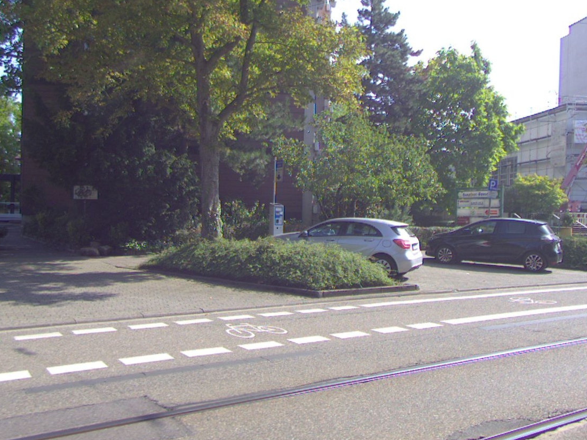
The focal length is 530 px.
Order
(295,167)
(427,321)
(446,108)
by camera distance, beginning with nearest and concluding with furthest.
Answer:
(427,321)
(295,167)
(446,108)

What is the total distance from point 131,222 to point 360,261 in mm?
8272

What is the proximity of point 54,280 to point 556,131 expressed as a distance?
49124 mm

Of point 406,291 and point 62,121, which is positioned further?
point 62,121

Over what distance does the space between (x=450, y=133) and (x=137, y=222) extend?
22.5 m

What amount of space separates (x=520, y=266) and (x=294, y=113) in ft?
34.0

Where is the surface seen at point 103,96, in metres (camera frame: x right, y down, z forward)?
(-5.71, -3.55, 15.23)

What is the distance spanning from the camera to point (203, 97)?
1258 cm

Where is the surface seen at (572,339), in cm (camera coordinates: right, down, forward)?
(347, 144, 700)

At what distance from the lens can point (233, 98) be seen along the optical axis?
13.1m

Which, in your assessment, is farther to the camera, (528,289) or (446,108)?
(446,108)

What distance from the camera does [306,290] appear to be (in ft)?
33.0

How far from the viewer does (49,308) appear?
7721mm

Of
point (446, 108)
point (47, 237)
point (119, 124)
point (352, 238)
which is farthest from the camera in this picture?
point (446, 108)

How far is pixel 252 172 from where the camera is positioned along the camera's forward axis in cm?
2073

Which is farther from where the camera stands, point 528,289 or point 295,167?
point 295,167

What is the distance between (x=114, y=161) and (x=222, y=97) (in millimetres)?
4194

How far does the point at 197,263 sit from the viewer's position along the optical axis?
456 inches

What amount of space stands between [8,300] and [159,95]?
7.23m

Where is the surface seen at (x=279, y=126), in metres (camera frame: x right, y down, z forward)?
(-0.55, -3.40, 19.88)

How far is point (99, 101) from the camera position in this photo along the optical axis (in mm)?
15090

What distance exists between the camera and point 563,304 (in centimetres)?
984

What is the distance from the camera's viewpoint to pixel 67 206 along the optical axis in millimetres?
20837
